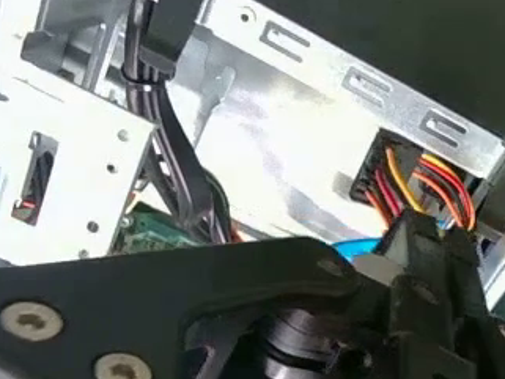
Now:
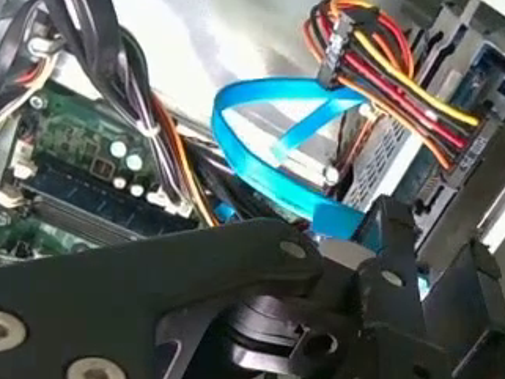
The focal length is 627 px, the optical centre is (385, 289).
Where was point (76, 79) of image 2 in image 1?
[158, 204]
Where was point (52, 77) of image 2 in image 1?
[139, 201]
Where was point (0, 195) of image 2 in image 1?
hidden
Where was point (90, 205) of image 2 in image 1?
hidden
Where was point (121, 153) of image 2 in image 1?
hidden
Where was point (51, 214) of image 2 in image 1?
hidden
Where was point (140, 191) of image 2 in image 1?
hidden
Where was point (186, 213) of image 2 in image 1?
hidden
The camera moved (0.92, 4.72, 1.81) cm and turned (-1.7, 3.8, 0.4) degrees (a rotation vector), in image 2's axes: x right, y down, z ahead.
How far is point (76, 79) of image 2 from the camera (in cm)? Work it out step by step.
Match in image 1: (158, 204)
Lens distortion: small
With the camera's turn undone = (158, 204) rotated by (1.7, -3.8, -0.4) degrees = (108, 184)
Shift in y = 184 − 79 = 105 px
Pixels from centre = 184 − 289 = -105 px
Depth = (focal length × move down − pixels from centre × move ahead) / shift = (627 × 4.72 − (-105) × 1.81) / 105 = (2959.44 − (-190.05)) / 105 = 3149.49 / 105 = 30.0 cm
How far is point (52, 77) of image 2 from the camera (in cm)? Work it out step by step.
Match in image 1: (139, 201)
Lens distortion: small
With the camera's turn undone = (139, 201) rotated by (1.7, -3.8, -0.4) degrees = (88, 181)
Shift in y = 181 − 77 = 104 px
Pixels from centre = 181 − 289 = -108 px
Depth = (focal length × move down − pixels from centre × move ahead) / shift = (627 × 4.72 − (-108) × 1.81) / 104 = (2959.44 − (-195.48)) / 104 = 3154.92 / 104 = 30.3 cm
